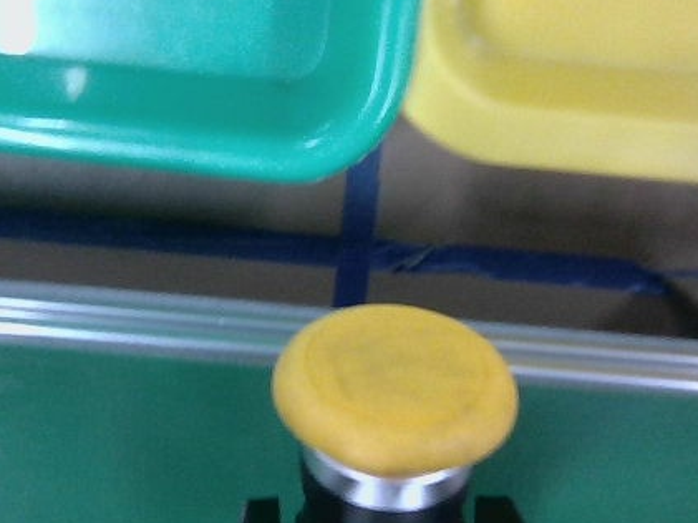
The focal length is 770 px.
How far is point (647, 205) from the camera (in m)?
0.243
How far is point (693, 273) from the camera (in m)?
0.248
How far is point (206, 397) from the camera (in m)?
0.193
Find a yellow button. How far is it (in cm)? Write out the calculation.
Pixel: (395, 391)
Opposite edges: (274, 391), (516, 391)
Span in pixels = 516 - 274 = 242 px
True span ≈ 4.1 cm
Distance = focal length * true span / span in pixels = 770 * 4.1 / 242 = 13.0 cm
